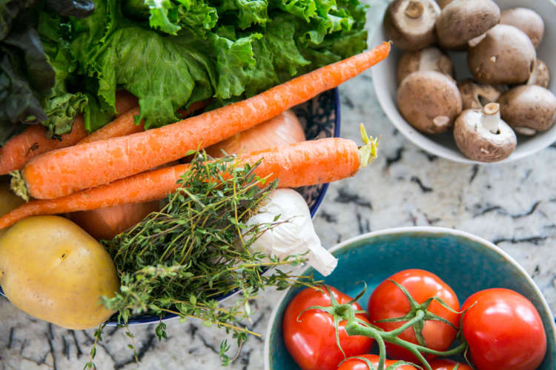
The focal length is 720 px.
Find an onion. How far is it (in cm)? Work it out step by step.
Position in the image: (262, 136)
Edges: (207, 152), (300, 124)
Size in pixels = √((300 - 207)² + (152 - 124)²) = 97 px
Physical size ≈ 6.8 cm
Depth = focal length × physical size / size in pixels = 720 × 6.8 / 97 = 50.5 cm
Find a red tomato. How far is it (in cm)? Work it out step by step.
Position in the image: (400, 307)
Edges: (376, 287), (455, 334)
Size in pixels = √((455 - 376)² + (334 - 287)²) = 92 px
Physical size ≈ 5.8 cm
Depth = focal length × physical size / size in pixels = 720 × 5.8 / 92 = 45.4 cm
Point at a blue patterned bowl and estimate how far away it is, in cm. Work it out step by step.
Position in the image: (314, 127)
Edges: (145, 323), (338, 95)
Size in pixels = √((338 - 145)² + (323 - 95)²) = 299 px
Physical size ≈ 21.5 cm
Depth = focal length × physical size / size in pixels = 720 × 21.5 / 299 = 51.8 cm
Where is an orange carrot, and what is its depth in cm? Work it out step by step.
Position in the image: (179, 134)
Edges: (28, 187), (387, 54)
Size in pixels = √((387 - 28)² + (187 - 54)²) = 383 px
Physical size ≈ 25.0 cm
Depth = focal length × physical size / size in pixels = 720 × 25.0 / 383 = 47.0 cm
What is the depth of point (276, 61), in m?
0.478
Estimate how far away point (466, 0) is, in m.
0.497
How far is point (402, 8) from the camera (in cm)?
50.5
